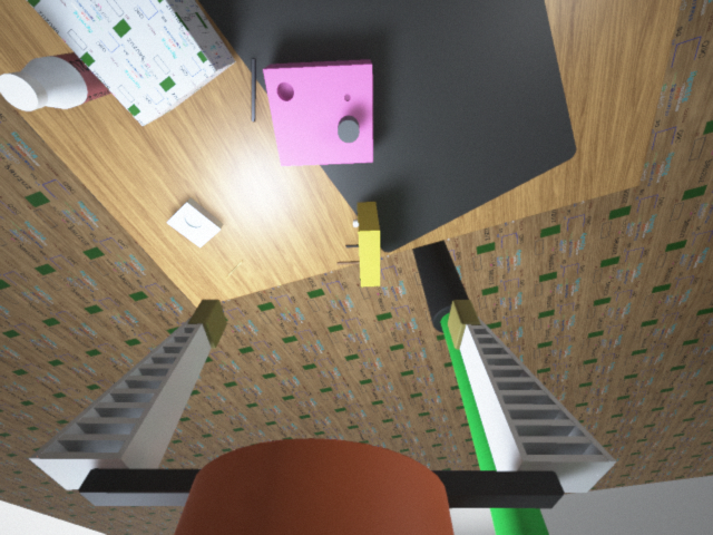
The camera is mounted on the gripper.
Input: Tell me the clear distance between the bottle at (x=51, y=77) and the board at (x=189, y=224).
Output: 15.8 centimeters
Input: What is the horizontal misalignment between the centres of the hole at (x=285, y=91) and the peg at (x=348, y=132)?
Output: 8.5 centimeters
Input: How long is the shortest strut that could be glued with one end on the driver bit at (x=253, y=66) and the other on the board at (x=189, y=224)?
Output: 16.6 centimeters
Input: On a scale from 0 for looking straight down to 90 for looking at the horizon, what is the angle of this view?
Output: 38 degrees
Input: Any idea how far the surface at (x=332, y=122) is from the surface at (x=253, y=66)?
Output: 11.9 centimeters
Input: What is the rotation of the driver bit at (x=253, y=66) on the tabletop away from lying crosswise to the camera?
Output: 79 degrees
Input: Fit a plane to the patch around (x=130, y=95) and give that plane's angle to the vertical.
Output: 90 degrees
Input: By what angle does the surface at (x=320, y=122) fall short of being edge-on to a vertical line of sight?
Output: 90 degrees
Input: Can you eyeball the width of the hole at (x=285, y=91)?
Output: 2.1 centimeters
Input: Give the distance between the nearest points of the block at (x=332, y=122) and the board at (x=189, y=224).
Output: 16.6 centimeters
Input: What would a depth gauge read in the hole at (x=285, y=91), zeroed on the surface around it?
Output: 1.4 centimeters
